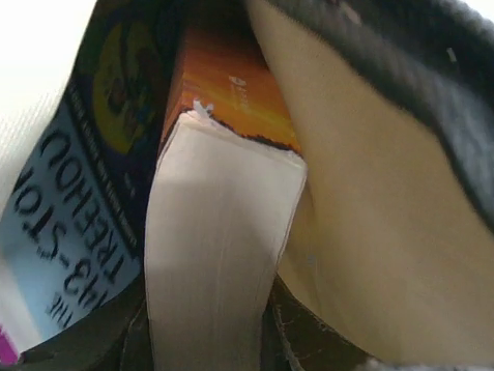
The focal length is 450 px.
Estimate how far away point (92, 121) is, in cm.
17.7
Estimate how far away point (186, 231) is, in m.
0.080
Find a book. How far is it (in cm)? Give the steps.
Position in the image: (231, 167)
Edge pixels: (150, 195), (292, 217)
Span in the image = √((292 - 150)² + (217 - 195)²) = 144 px
Actual span ≈ 2.6 cm
Depth = focal length · actual span / span in the image = 450 · 2.6 / 144 = 8.1 cm
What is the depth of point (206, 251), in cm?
8.2
